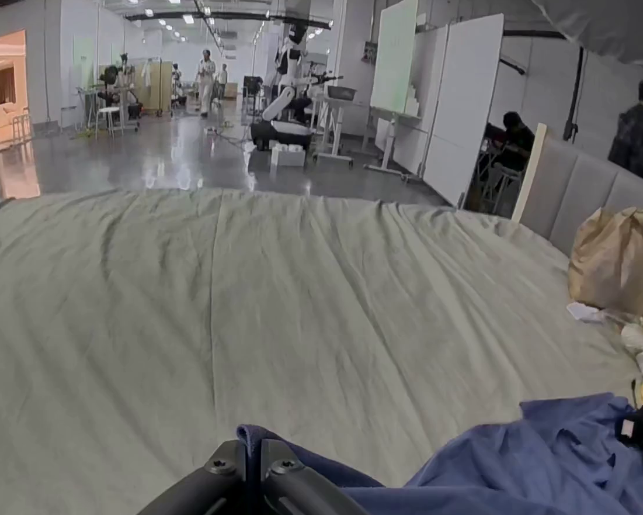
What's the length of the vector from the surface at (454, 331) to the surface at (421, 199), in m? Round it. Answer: Best guess: 2.77 m.
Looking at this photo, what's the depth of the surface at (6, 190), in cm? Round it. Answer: Estimated at 218 cm.
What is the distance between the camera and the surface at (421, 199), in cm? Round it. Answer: Roughly 307 cm.
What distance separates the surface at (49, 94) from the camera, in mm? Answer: Roughly 4274 mm from the viewpoint.
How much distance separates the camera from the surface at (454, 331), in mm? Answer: 481 mm, roughly.
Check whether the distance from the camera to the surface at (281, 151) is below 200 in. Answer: yes
